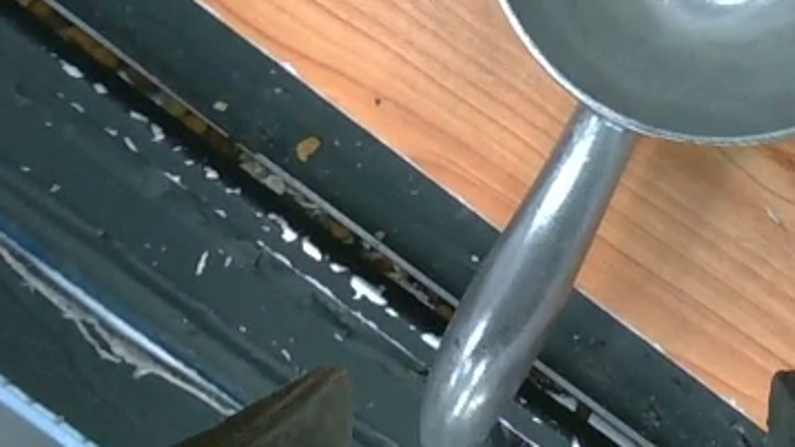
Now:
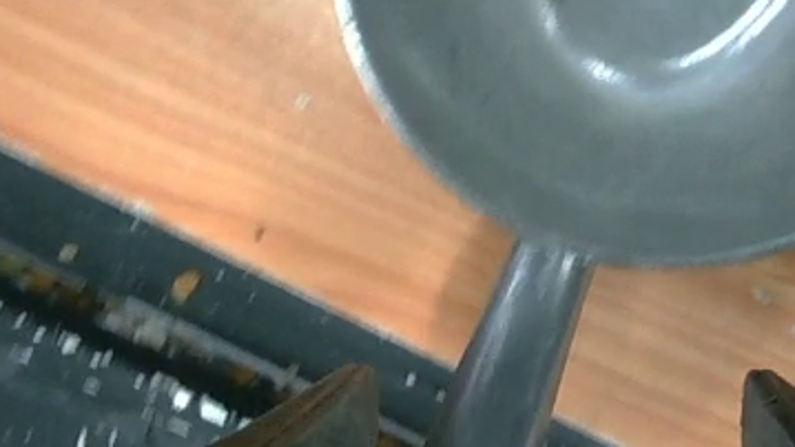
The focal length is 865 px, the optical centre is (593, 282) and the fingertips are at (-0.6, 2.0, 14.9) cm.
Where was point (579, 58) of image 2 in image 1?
out of view
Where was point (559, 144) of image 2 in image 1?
[621, 45]
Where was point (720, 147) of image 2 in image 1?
[749, 67]
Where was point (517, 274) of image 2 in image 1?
[571, 141]
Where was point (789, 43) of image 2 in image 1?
out of view
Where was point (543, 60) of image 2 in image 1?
out of view
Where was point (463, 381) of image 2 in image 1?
[512, 230]
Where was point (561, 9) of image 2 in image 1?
out of view
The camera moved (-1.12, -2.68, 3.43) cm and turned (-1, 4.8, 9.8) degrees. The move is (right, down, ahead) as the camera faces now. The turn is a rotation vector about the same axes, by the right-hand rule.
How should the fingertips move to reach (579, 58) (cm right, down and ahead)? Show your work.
Match in image 1: out of view, so can't triangulate
Depth by eye ≈ 14.1 cm
Right of the camera = (x − centre x) × depth / focal length = (579 − 593) × 14.1 / 865 = -0.2 cm
Down from the camera = (y − centre y) × depth / focal length = (58 − 282) × 14.1 / 865 = -3.7 cm
Offset = (right, down, depth) − fingertips = (-0.2, -3.7, 14.1) − (-0.6, 2.0, 14.9) = (0.4, -5.7, -0.8) cm
Between the fingers? no
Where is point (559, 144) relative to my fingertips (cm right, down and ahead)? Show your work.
Match in image 1: (621, 45)
Lens distortion: small
Without the rotation = (621, 45) rotated by (1, -4.8, -9.8) degrees = (506, 33)
Parallax in y = 33 − 144 = -111 px
Pixels from centre = 33 − 282 = -249 px
Depth = (focal length × move down − pixels from centre × move ahead) / parallax = (865 × (-2.68) − (-249) × 3.43) / (-111) = (-2318.2 − (-854.07)) / (-111) = -1464.13 / (-111) = 13.2 cm
Right of the camera = (x − centre x) × depth / focal length = (559 − 593) × 13.2 / 865 = -0.5 cm
Down from the camera = (y − centre y) × depth / focal length = (144 − 282) × 13.2 / 865 = -2.1 cm
Offset = (right, down, depth) − fingertips = (-0.5, -2.1, 13.2) − (-0.6, 2.0, 14.9) = (0.1, -4.1, -1.7) cm
Between the fingers? no
